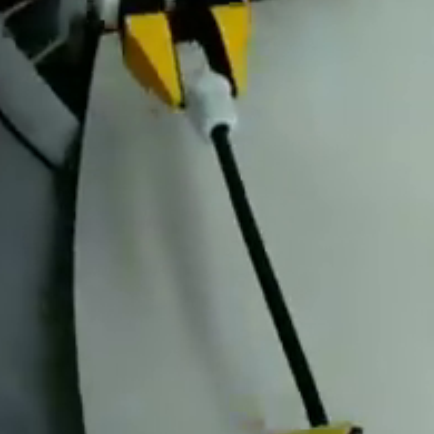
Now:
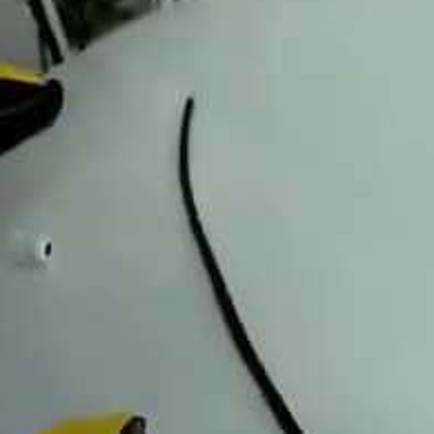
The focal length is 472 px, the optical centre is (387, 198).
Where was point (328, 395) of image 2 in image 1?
[338, 218]
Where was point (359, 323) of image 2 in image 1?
[379, 190]
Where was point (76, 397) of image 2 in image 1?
[172, 177]
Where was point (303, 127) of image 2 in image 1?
[396, 85]
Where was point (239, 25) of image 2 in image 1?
[377, 18]
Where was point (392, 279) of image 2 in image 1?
[414, 175]
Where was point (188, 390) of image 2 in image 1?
[250, 190]
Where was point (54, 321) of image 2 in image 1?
[178, 137]
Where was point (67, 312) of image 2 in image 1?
[190, 135]
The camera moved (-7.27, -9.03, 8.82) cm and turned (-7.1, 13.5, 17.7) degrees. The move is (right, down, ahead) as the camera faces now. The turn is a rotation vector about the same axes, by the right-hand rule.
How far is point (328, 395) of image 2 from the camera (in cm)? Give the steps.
Same point in image 1: (338, 218)
Lens distortion: too large to triangulate
Depth by eye ≈ 19.4 cm
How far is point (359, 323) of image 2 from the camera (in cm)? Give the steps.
Same point in image 1: (379, 190)
Lens distortion: small
Corrected for the turn = (379, 190) rotated by (7.1, -13.5, -17.7) degrees = (255, 151)
Shift in y = 151 - 323 = -172 px
Pixels from centre = 151 - 198 = -47 px
Depth = (focal length × move down - pixels from centre × move ahead) / shift = (472 × (-9.03) - (-47) × 8.82) / (-172) = (-4262.16 - (-414.54)) / (-172) = -3847.62 / (-172) = 22.4 cm
